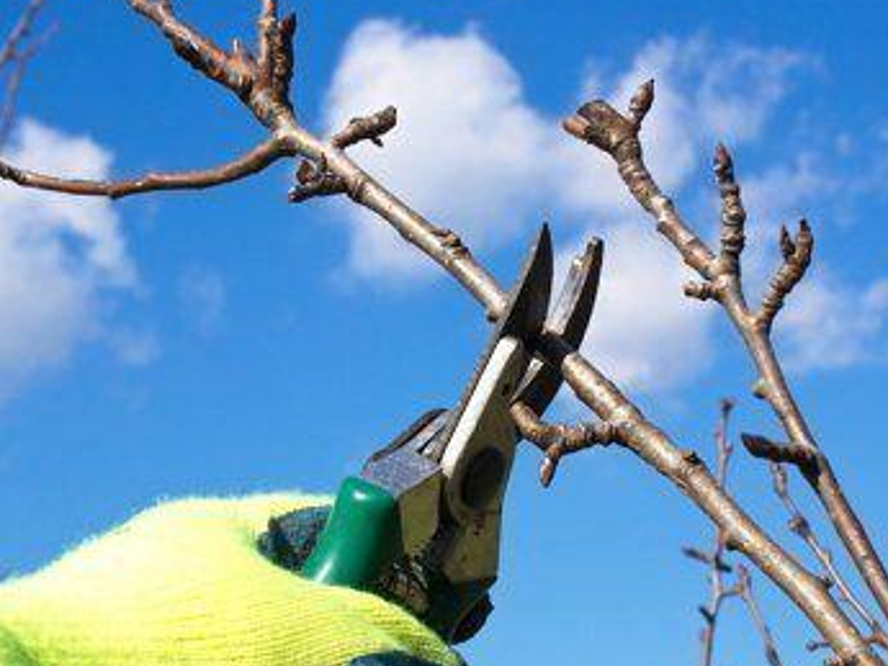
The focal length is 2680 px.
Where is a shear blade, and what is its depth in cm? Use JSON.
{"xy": [505, 327], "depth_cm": 67.5}
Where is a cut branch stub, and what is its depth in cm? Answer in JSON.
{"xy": [786, 273], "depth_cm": 62.6}
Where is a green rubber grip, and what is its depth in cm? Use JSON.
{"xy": [356, 538], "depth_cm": 66.7}
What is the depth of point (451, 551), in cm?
69.8
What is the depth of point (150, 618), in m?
0.587
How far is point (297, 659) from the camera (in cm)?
59.3
